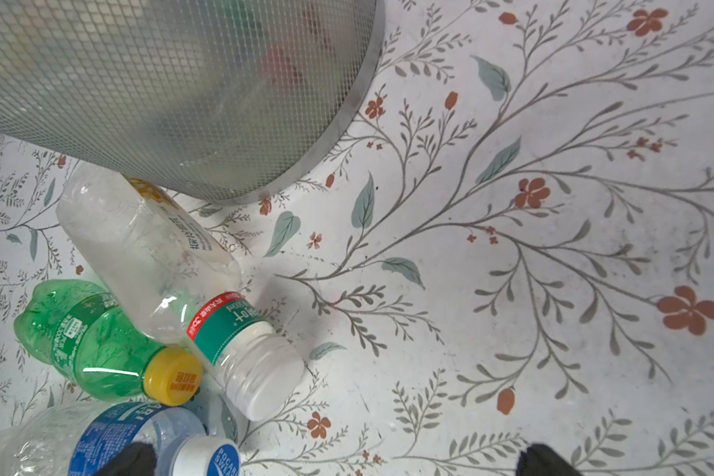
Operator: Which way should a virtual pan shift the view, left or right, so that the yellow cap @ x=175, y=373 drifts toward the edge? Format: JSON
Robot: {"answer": "right"}
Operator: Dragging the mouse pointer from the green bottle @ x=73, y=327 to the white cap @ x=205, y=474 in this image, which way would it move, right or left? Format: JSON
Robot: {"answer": "right"}
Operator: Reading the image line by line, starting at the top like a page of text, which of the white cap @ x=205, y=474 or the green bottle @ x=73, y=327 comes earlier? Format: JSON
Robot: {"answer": "the green bottle"}
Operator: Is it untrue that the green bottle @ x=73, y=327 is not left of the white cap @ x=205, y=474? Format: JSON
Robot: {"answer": "yes"}
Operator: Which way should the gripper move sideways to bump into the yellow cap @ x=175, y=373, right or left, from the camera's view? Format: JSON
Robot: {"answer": "left"}
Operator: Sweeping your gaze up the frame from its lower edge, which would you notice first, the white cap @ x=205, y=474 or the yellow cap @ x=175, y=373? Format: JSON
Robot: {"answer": "the white cap"}
